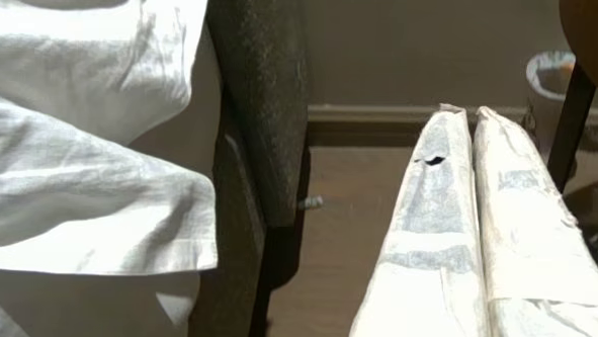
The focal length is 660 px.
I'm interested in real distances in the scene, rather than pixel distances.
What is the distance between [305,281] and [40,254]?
0.629 metres

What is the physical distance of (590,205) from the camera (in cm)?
92.1

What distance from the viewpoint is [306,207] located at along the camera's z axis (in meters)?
0.993

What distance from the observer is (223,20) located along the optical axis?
0.569 meters

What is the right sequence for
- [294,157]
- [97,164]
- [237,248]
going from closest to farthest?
[97,164], [237,248], [294,157]

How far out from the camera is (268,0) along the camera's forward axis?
667 millimetres

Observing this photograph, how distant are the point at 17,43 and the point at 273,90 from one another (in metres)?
0.408

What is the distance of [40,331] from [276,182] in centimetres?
45.0

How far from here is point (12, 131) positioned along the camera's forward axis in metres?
0.283

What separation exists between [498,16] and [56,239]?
0.718 metres

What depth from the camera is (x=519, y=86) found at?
0.957 meters

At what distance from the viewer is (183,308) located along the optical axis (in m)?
0.466

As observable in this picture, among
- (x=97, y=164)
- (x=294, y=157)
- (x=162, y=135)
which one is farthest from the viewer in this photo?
(x=294, y=157)

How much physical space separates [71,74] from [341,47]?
64.6 cm

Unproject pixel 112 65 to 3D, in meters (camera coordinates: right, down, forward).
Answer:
(-0.088, -0.051, 0.338)

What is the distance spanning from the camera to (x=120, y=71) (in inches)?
13.52

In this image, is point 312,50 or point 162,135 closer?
point 162,135

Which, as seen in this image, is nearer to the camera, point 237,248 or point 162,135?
point 162,135

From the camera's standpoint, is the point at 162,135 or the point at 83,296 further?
the point at 162,135

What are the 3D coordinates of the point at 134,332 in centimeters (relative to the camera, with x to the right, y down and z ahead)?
(-9.0, 9.3, 39.3)

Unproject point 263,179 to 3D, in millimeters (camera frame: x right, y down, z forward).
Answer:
(-34, 12, 742)

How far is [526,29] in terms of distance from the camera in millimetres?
871

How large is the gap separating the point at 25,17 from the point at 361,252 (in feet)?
2.242
